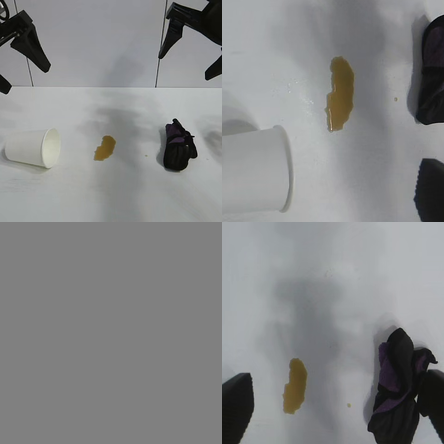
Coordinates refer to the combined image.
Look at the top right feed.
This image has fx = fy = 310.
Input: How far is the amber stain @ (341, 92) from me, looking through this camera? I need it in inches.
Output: 12.4 in
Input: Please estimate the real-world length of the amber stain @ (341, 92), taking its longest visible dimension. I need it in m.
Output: 0.073 m
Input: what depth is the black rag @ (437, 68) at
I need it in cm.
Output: 33.6 cm
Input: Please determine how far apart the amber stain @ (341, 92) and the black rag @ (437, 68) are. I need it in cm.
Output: 11.1 cm
